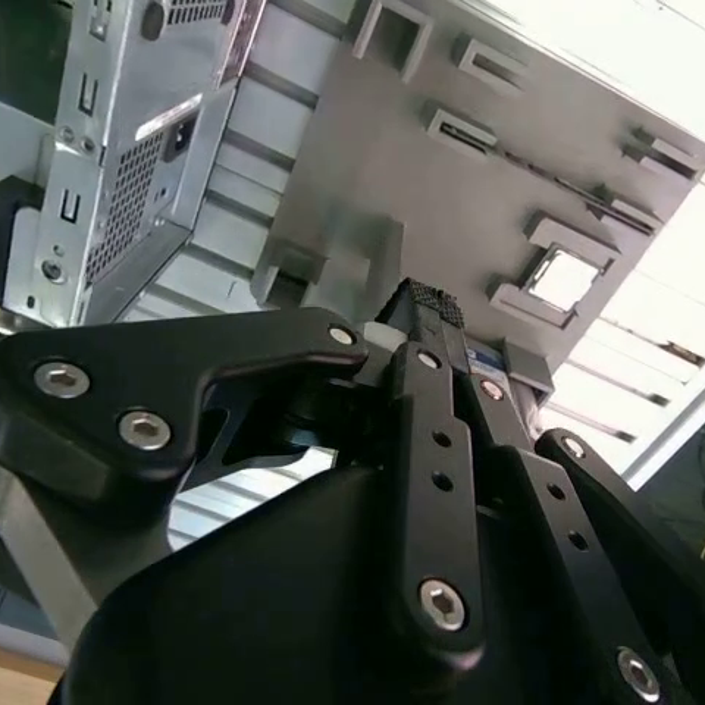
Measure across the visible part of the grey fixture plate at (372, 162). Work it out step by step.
True size ≈ 21.4 cm
Opposite edges: (318, 105), (643, 250)
Size in the image = sqrt((643 - 318)^2 + (250 - 105)^2) = 356 px
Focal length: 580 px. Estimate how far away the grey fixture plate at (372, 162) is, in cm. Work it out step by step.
Depth = focal length * true size / size in the image = 580 * 21.4 / 356 = 34.9 cm
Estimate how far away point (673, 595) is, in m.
0.10
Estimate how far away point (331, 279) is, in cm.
38.1
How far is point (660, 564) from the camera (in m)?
0.10
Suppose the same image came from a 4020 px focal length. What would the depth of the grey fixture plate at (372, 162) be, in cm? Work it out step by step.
Depth = focal length * true size / size in the image = 4020 * 21.4 / 356 = 241.7 cm
